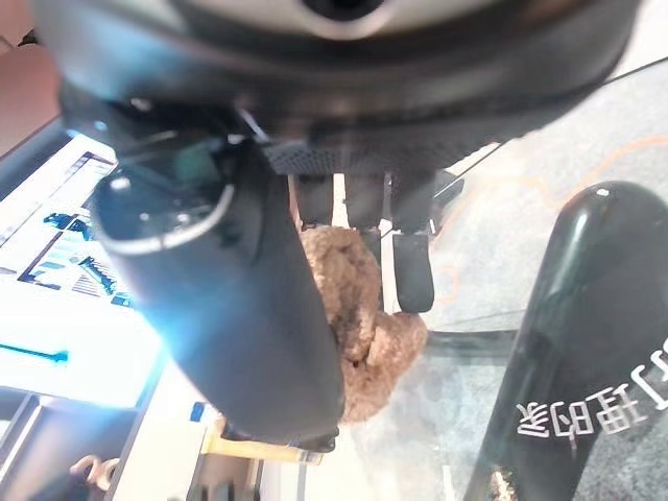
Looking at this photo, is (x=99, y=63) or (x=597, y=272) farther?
(x=597, y=272)

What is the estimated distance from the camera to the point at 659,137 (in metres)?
0.520

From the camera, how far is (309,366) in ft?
0.239

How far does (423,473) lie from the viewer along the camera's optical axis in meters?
0.681

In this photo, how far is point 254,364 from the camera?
0.064 meters

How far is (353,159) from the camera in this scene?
0.070 m

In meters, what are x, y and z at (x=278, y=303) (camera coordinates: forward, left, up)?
(0.059, 0.010, -0.008)

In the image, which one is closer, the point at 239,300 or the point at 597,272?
the point at 239,300

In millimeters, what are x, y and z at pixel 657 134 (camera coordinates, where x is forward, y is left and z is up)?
(526, -557, 216)

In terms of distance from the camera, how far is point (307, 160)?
72mm

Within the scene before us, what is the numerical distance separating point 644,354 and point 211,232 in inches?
9.90

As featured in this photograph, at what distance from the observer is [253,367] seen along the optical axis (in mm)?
65

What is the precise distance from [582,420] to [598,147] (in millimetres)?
635

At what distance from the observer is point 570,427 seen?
21.0cm

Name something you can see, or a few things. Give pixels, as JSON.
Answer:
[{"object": "cloth", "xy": [360, 314]}]

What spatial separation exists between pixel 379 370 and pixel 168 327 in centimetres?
7.7

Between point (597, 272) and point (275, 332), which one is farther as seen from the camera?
point (597, 272)

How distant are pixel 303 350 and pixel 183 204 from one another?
3.9 cm
